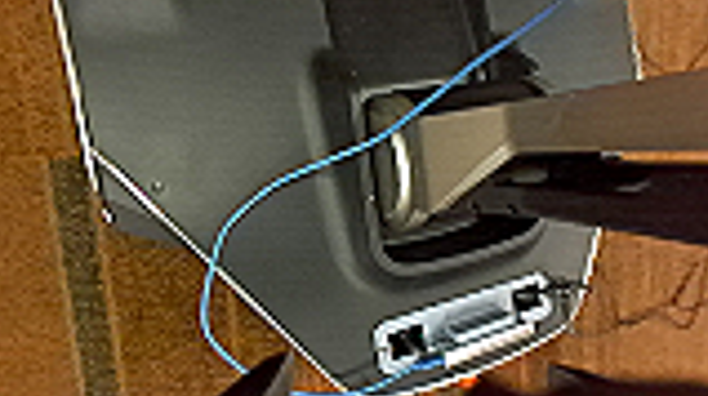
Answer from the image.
Next, the distance between the point at 523,55 and the point at 305,86. Measure in cm. Answer in a sentence.

The straight-line distance between the point at 523,55 and the point at 305,86 is 24.9 centimeters.

distance the point at 687,322 and the point at 291,193
Measure in cm. Answer in a sentence.

The point at 687,322 and the point at 291,193 sit about 128.2 centimeters from each other.

Depth estimate for the point at 523,55, please. Measure in cm. Answer in a sentence.

The distance from the camera to the point at 523,55 comes out to 44.8 centimeters.

